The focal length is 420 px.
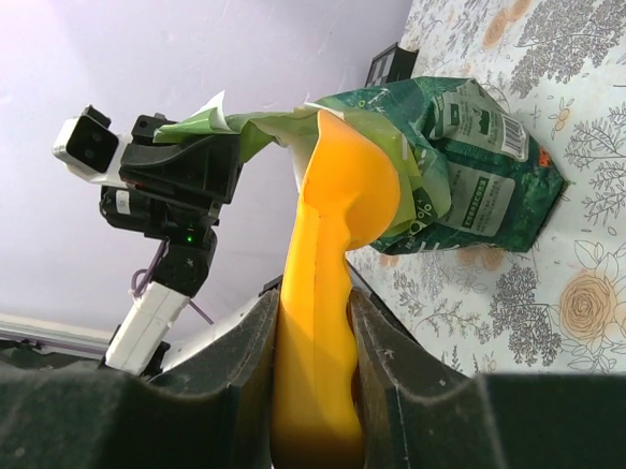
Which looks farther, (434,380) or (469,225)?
(469,225)

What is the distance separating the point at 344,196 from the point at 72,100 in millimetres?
784

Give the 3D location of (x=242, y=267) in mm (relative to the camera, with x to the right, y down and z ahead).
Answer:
(-146, 69, 875)

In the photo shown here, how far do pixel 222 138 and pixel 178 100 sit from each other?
53.9 cm

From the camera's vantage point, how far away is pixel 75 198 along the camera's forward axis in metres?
0.810

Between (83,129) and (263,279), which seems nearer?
(83,129)

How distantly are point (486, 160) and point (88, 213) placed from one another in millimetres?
766

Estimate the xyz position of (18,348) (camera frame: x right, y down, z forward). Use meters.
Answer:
(-0.568, 0.220, 0.813)

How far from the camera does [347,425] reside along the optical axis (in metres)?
0.099

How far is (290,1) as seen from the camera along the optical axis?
80.0 centimetres

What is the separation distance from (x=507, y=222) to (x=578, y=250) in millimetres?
49

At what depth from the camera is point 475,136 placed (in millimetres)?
286

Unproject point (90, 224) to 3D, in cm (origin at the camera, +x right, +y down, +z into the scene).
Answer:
(-43.0, -1.9, 82.2)

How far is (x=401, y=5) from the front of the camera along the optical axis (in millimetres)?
827

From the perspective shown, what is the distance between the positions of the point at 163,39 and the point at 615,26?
2.386ft

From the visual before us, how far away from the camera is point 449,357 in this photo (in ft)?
1.223

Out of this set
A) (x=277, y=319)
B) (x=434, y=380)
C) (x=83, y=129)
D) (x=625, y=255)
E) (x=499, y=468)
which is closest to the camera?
(x=499, y=468)

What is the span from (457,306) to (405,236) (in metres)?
0.109

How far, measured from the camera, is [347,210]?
17.9 centimetres

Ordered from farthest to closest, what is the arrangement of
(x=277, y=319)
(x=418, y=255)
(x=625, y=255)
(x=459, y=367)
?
(x=418, y=255) > (x=459, y=367) > (x=625, y=255) > (x=277, y=319)

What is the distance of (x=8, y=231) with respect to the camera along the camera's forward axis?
803mm

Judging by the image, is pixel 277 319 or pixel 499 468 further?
pixel 277 319

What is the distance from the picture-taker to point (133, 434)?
0.037m
